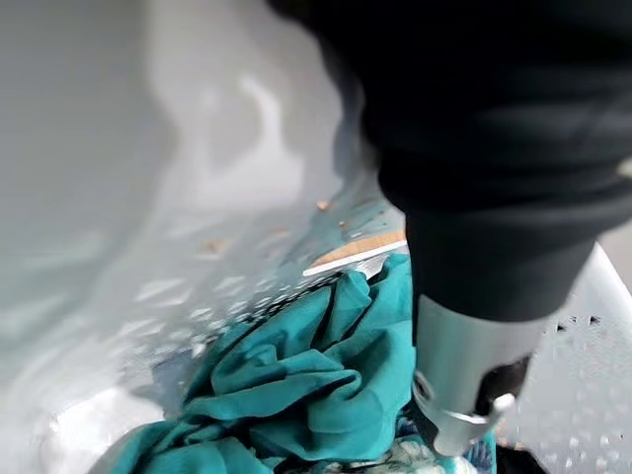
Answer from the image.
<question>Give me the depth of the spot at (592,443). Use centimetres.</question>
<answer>19</answer>
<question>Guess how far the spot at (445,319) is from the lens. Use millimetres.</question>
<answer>73</answer>
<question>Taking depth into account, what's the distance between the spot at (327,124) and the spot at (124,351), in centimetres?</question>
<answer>10</answer>
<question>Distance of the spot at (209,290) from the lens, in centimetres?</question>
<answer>9</answer>
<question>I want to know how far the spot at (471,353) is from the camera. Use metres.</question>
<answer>0.07</answer>
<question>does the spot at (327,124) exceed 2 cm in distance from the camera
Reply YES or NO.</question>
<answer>YES</answer>
